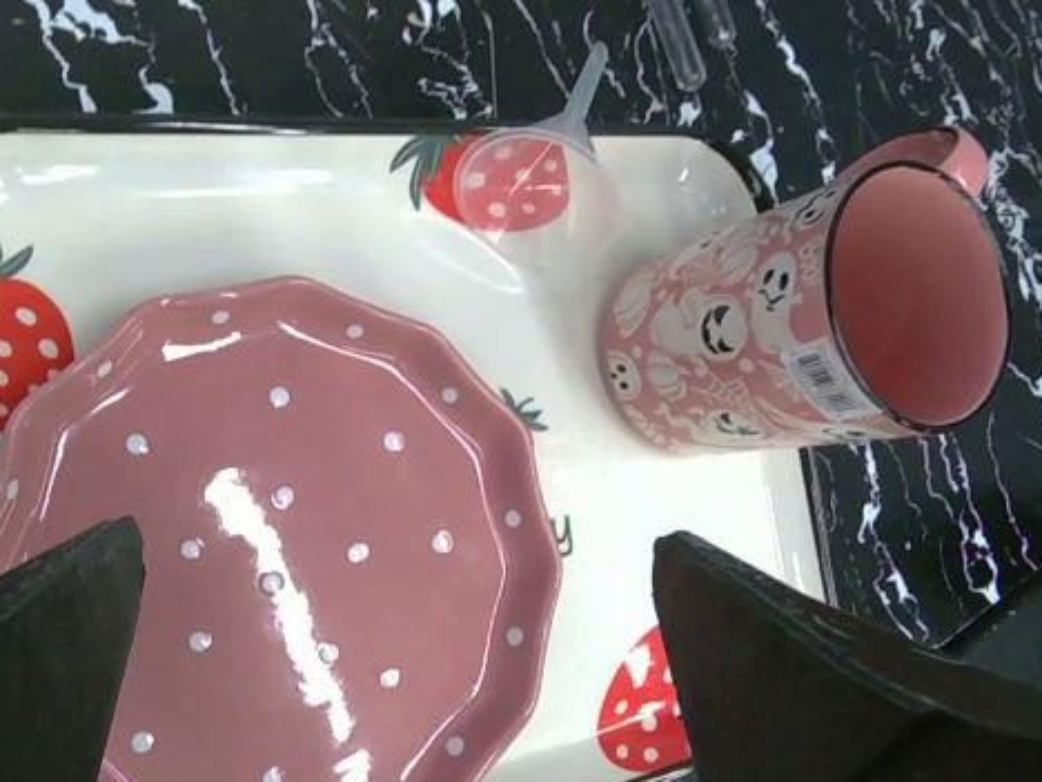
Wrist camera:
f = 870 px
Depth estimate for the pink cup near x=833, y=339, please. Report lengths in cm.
Its depth is about 25.3 cm.
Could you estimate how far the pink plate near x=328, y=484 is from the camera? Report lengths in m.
It's 0.301 m away.
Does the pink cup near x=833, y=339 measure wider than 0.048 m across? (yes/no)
yes
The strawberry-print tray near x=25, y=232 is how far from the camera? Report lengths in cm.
Close to 27.8 cm.
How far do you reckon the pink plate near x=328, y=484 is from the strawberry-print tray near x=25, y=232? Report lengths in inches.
~5.0 in
